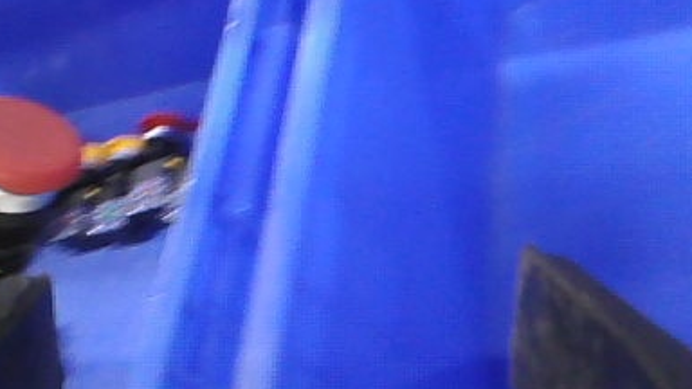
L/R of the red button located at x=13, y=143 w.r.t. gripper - left
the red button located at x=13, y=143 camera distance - 25 centimetres
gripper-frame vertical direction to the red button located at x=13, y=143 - down
